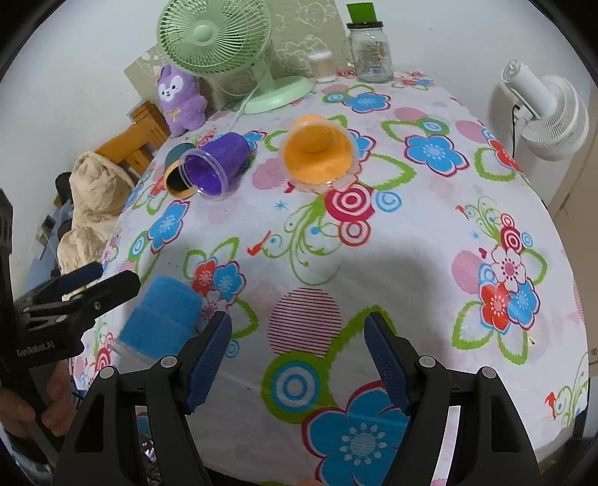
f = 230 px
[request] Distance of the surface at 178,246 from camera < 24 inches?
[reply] Yep.
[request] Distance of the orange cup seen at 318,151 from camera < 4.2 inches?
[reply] Nope.
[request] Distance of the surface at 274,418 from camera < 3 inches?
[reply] Nope.
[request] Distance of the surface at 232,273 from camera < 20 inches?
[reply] Yep.
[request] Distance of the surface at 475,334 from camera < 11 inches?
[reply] Yep.
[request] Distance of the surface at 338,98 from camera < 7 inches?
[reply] Nope.
